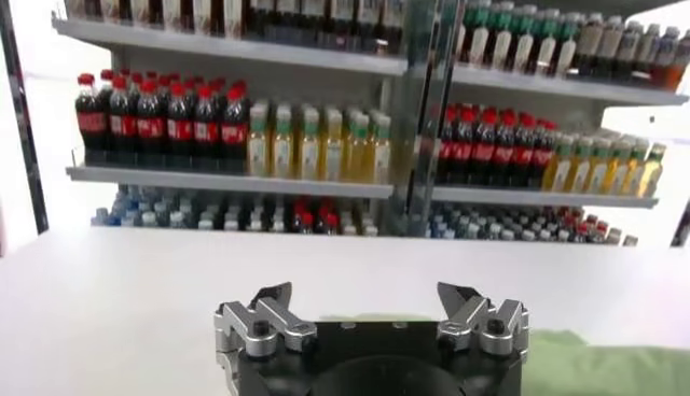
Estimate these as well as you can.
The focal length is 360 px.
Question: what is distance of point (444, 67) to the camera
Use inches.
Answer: 34.9 inches.

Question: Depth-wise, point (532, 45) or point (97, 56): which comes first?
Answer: Point (532, 45).

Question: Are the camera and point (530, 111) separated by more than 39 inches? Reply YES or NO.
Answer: YES.

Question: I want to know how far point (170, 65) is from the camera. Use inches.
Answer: 46.8 inches.

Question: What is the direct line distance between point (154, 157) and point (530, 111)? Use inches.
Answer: 55.4 inches.

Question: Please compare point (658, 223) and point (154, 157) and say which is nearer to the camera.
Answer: Point (154, 157).

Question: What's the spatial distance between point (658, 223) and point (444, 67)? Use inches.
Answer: 75.6 inches.

